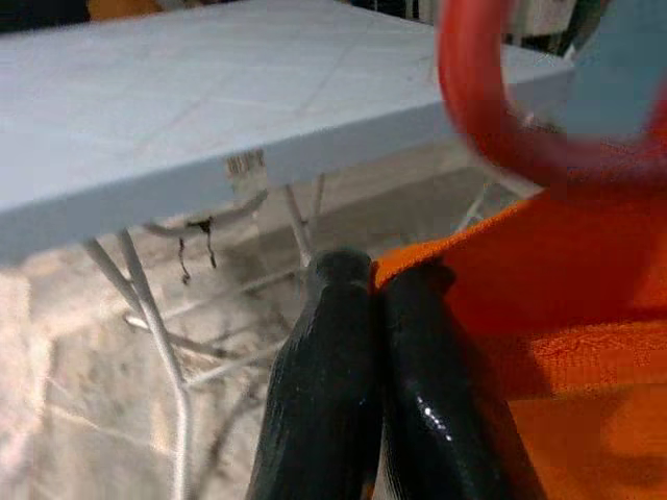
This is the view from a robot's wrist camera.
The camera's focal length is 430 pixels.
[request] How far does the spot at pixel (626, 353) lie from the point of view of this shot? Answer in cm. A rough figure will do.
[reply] 8 centimeters
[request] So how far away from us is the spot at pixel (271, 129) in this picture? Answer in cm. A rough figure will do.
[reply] 36 centimeters
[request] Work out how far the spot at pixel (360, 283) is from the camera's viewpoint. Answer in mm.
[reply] 80 millimeters
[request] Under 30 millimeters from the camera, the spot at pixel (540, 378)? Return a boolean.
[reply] false
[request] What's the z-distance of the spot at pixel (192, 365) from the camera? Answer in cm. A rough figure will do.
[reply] 103 centimeters
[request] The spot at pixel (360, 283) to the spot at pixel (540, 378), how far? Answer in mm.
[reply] 37 millimeters
